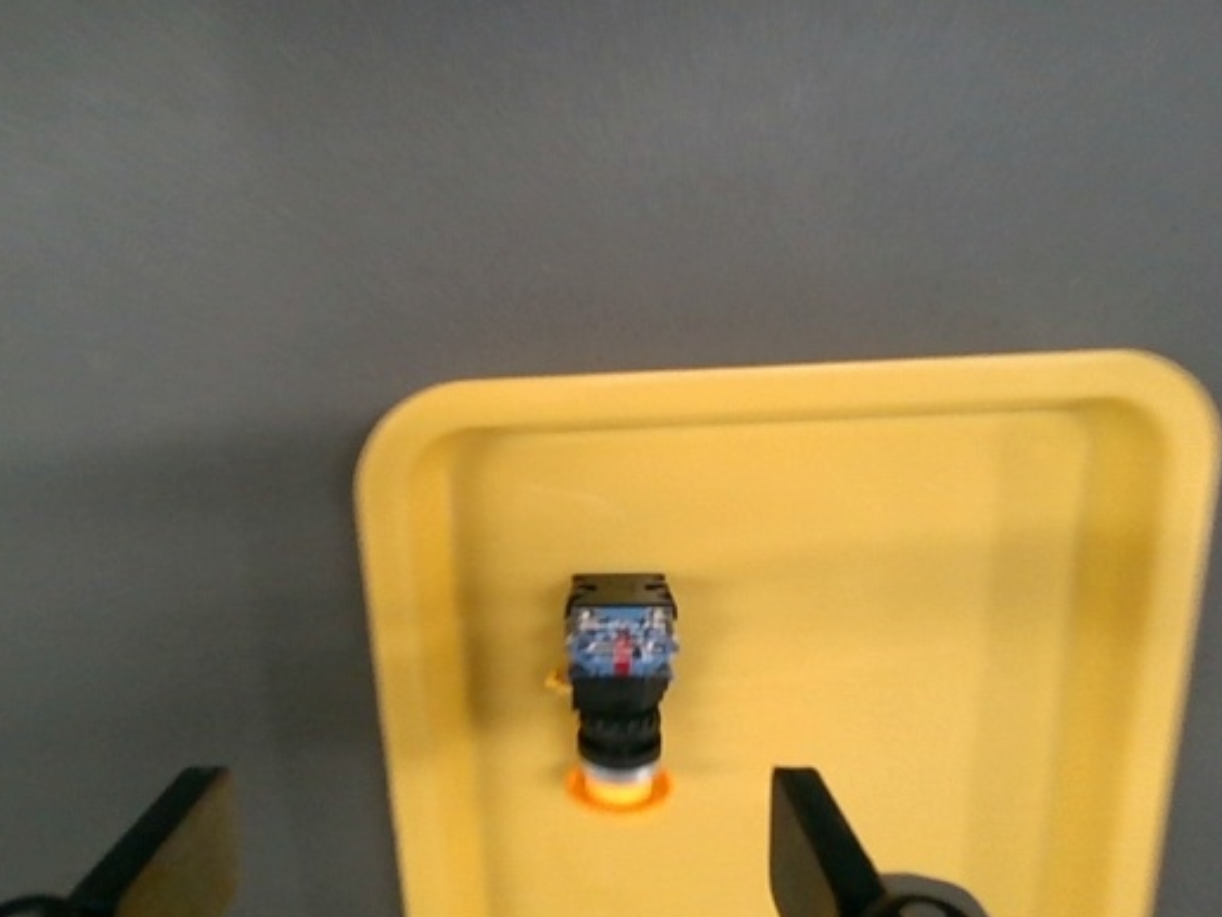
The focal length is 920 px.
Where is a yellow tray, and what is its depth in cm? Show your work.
Position in the image: (420, 617)
Edges: (382, 721), (1186, 682)
Apparent size = sqrt((1186 - 382)**2 + (721 - 682)**2) = 805 px
Physical size ~ 26.9 cm
Depth = focal length * physical size / apparent size = 920 * 26.9 / 805 = 30.7 cm
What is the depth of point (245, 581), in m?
0.327
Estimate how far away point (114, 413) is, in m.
0.310
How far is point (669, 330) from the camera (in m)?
0.299
